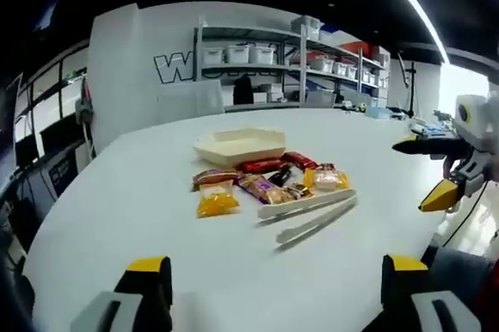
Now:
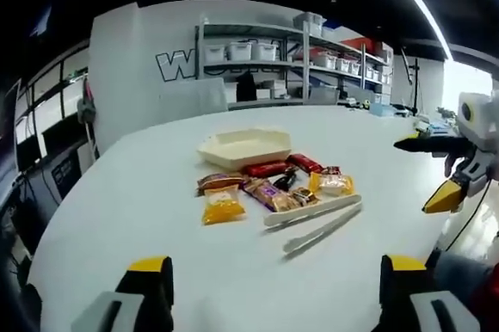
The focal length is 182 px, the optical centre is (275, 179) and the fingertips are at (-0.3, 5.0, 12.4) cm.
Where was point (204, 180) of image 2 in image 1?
[199, 175]
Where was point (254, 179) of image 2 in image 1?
[248, 175]
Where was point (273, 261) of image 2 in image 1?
[266, 252]
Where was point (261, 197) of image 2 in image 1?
[255, 191]
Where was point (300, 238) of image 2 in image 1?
[294, 229]
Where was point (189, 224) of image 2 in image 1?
[184, 217]
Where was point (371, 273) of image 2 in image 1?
[367, 267]
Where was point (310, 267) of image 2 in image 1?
[304, 259]
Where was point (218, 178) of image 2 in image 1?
[213, 173]
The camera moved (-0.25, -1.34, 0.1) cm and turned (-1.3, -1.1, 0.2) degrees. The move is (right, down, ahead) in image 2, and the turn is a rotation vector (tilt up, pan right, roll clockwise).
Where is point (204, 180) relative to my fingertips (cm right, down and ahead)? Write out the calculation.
Same point in image 1: (199, 175)
Lens distortion: small
Without the rotation = (199, 175) rotated by (1.3, 1.1, -0.2) degrees = (203, 171)
Parallax in y = 171 − 180 = -9 px, too small to triangulate
Depth ≈ 27.9 cm
Right of the camera ≈ -11.5 cm
Down from the camera ≈ 0.1 cm
Offset = (right, down, depth) − fingertips = (-11.5, 0.1, 27.9) − (-0.3, 5.0, 12.4) = (-11.2, -4.9, 15.5) cm
Between the fingers? no
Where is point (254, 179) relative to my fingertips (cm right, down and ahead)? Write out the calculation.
Same point in image 1: (248, 175)
Lens distortion: small
Without the rotation = (248, 175) rotated by (1.3, 1.1, -0.2) degrees = (252, 171)
Parallax in y = 171 − 179 = -8 px, too small to triangulate
Depth ≈ 28.8 cm
Right of the camera = (x − centre x) × depth ÷ focal length = (254 − 275) × 28.8 ÷ 182 = -3.3 cm
Down from the camera = (y − centre y) × depth ÷ focal length = (179 − 179) × 28.8 ÷ 182 = 0.0 cm
Offset = (right, down, depth) − fingertips = (-3.3, 0.0, 28.8) − (-0.3, 5.0, 12.4) = (-3.0, -5.0, 16.4) cm
Between the fingers? no
